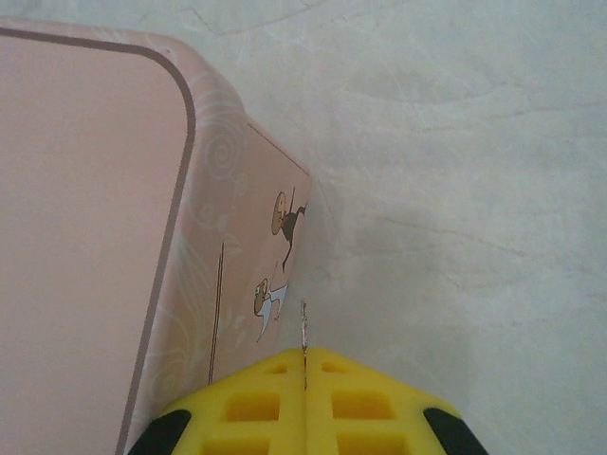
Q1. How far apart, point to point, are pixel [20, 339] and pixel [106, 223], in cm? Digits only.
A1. 2.7

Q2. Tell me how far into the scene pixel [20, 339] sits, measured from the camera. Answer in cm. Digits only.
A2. 6.7

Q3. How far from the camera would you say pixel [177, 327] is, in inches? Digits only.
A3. 2.6

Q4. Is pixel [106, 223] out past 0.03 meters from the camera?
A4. Yes

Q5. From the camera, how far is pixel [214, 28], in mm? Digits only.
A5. 154

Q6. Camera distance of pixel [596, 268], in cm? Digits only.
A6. 11.9

